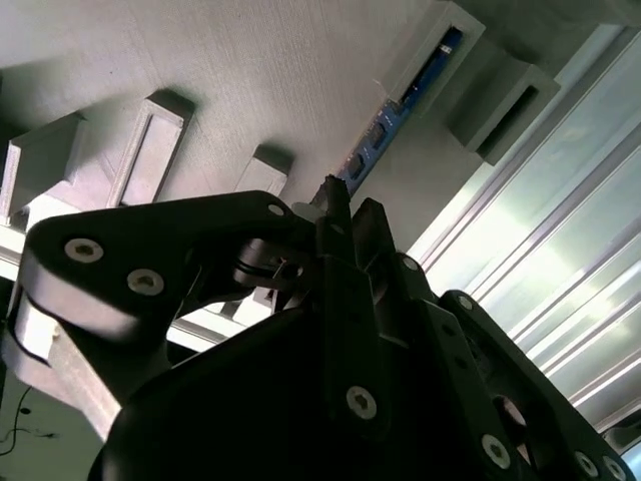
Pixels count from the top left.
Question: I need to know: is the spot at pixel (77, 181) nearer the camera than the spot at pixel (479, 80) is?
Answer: No

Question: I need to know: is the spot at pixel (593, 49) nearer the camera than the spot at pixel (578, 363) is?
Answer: Yes

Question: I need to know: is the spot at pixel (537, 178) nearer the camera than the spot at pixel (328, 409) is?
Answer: No

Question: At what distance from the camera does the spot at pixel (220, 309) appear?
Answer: Approx. 232 millimeters

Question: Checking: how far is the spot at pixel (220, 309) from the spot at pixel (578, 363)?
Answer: Approx. 227 millimeters

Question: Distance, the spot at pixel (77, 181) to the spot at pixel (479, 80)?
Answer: Approx. 183 millimeters

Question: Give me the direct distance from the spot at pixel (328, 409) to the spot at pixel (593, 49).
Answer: Approx. 175 millimeters

